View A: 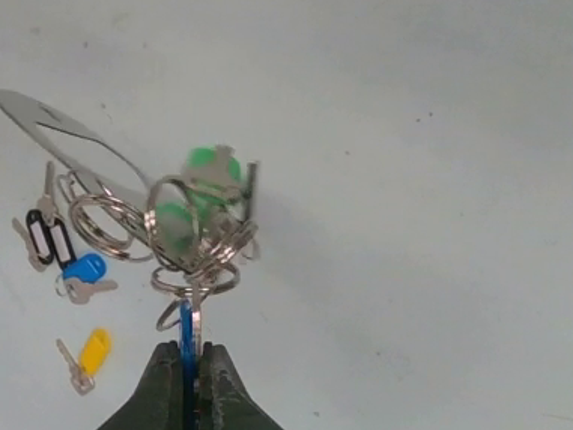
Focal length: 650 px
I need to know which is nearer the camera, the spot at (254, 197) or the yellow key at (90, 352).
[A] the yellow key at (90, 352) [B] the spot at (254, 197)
B
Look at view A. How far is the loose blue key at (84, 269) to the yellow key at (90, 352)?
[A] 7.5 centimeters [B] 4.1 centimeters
A
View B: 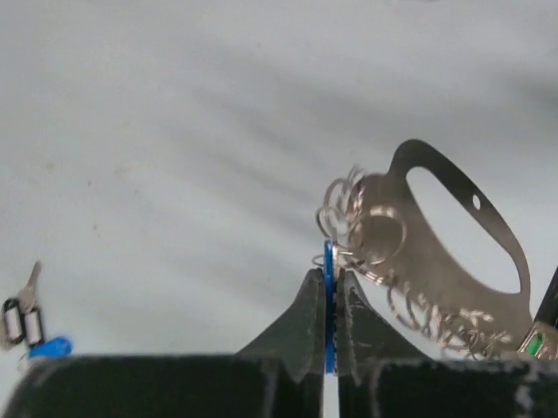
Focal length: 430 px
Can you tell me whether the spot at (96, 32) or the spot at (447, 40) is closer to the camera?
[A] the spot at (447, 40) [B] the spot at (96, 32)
A
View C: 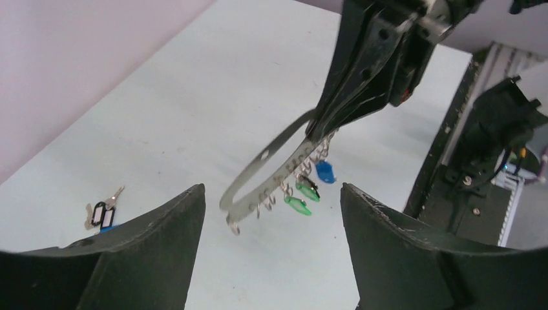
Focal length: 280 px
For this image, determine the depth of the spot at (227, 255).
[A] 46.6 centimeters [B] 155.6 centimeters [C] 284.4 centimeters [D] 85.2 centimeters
A
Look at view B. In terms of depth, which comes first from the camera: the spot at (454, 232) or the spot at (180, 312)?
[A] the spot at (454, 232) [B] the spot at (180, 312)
A
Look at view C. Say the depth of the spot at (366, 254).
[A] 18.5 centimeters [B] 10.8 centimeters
B
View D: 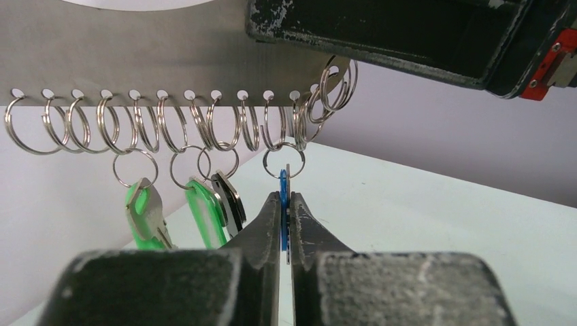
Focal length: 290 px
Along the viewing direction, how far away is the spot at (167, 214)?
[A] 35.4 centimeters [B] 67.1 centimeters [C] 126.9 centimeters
B
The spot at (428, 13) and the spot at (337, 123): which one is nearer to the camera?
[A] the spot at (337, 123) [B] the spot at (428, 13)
B
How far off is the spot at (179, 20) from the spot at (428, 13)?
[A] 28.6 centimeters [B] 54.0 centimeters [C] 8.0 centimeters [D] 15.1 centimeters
C
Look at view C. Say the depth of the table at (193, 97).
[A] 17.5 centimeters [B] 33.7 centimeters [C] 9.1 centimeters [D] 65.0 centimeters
D
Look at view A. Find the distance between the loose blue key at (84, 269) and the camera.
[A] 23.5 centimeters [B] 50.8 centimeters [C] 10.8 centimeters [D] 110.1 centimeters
B
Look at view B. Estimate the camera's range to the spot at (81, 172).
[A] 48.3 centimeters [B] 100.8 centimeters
A
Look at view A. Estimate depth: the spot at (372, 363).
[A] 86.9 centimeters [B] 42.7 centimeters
B
